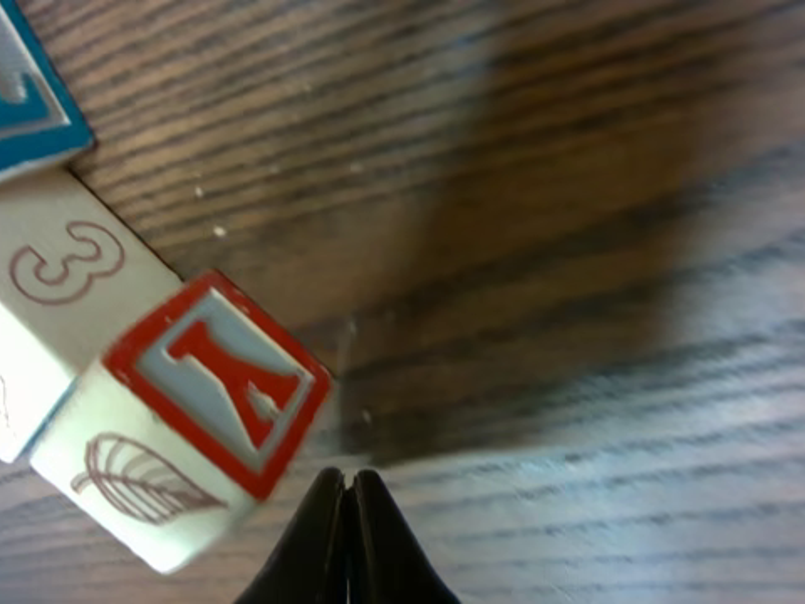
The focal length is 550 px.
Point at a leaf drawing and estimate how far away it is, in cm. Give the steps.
Position in the image: (143, 485)
Edges: (86, 457), (201, 510)
Size in pixels = √((201 − 86)² + (510 − 457)²) = 127 px
Physical size ≈ 1.8 cm
Distance from the camera = focal length × physical size / size in pixels = 550 × 1.8 / 127 = 7.8 cm
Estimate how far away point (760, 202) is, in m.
0.064
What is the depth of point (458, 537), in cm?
10.5
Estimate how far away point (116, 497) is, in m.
0.080
